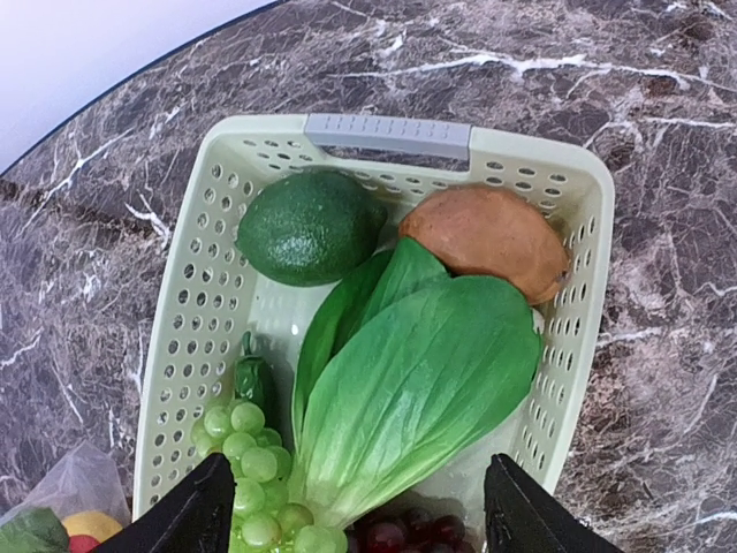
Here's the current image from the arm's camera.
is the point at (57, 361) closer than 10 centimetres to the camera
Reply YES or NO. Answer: NO
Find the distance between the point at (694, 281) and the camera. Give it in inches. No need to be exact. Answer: 7 inches
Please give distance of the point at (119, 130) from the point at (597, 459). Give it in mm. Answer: 518 millimetres
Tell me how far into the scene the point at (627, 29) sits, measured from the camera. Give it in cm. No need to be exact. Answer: 22 centimetres
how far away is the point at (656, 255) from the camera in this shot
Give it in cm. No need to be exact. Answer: 20 centimetres
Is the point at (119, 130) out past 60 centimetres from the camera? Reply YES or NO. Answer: NO
